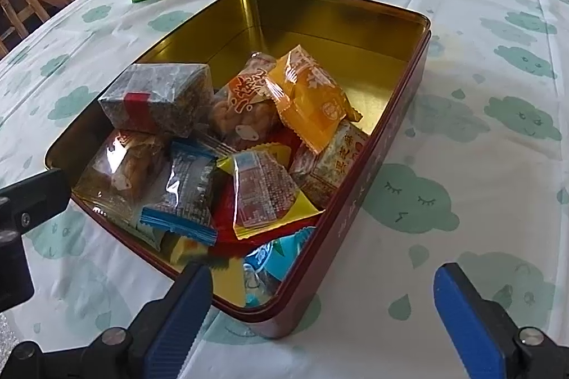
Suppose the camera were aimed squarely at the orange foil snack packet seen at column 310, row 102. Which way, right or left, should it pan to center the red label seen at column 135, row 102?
left
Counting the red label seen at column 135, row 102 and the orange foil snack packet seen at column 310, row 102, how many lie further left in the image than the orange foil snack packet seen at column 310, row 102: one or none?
one
